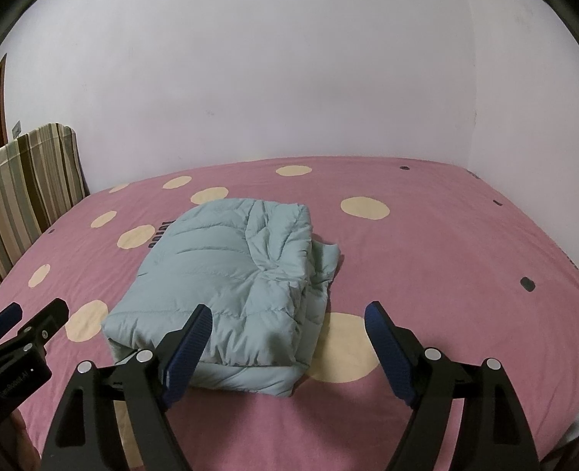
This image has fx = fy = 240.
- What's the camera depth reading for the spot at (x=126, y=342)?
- 157 millimeters.
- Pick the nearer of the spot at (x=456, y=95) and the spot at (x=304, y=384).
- The spot at (x=304, y=384).
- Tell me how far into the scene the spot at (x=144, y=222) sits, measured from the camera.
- 523 millimeters.
